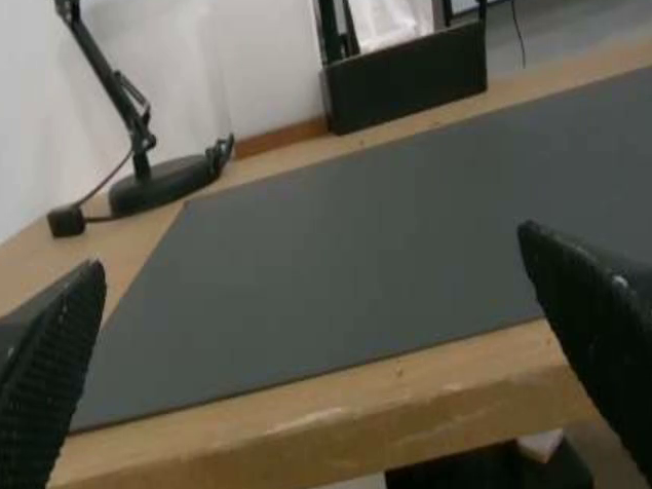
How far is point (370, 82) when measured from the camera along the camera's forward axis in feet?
2.38

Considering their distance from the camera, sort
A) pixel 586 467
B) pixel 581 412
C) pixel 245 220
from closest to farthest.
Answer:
pixel 581 412, pixel 245 220, pixel 586 467

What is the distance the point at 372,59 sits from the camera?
71.8 centimetres

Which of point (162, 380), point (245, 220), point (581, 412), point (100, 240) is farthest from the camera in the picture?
point (100, 240)

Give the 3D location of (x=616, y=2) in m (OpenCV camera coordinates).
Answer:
(1.454, -0.921, 2.684)

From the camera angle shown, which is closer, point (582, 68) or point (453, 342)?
point (453, 342)

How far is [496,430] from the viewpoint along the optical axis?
199 mm

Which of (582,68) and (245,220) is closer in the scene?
(245,220)

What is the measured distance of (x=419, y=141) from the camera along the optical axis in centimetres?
57.2

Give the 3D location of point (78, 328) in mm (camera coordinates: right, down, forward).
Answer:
(-48, 12, 93)

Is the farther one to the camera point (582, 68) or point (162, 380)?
point (582, 68)

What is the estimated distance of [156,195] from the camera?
63.8cm

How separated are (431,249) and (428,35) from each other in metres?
0.48

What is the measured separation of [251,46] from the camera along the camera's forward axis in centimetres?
77.4

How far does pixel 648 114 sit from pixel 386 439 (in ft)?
1.32

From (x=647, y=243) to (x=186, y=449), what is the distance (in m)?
0.23

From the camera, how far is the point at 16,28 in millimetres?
741

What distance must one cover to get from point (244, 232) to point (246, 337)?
6.56 inches

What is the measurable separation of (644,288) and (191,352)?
217mm

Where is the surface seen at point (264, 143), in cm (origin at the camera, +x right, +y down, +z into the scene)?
(-10.2, -12.2, 80.1)

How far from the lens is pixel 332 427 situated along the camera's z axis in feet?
0.66

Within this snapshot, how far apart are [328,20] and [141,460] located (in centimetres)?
111.6

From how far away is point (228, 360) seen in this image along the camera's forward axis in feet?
0.82
